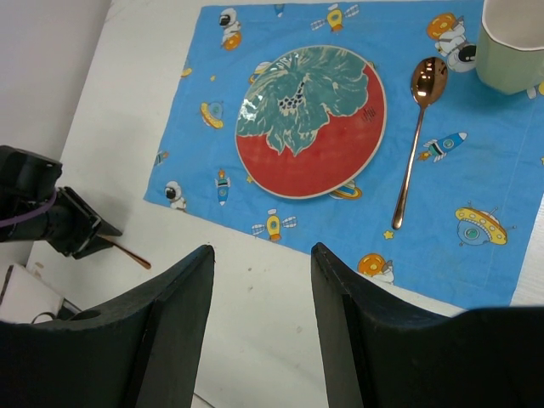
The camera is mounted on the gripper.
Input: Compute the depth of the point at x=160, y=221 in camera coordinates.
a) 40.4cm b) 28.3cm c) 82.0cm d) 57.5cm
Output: d
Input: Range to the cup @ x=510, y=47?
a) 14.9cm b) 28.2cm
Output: b
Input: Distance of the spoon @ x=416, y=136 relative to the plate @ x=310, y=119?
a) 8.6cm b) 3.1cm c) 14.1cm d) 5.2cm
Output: c
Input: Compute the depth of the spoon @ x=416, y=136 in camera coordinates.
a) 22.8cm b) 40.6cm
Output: b
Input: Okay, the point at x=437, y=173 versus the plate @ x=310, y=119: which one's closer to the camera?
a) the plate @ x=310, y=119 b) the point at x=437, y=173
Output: b
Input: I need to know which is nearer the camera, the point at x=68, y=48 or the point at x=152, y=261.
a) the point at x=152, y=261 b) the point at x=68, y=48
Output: a
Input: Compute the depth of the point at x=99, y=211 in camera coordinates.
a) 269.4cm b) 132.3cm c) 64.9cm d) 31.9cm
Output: c
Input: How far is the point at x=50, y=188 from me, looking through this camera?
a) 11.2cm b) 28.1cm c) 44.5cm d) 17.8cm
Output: c
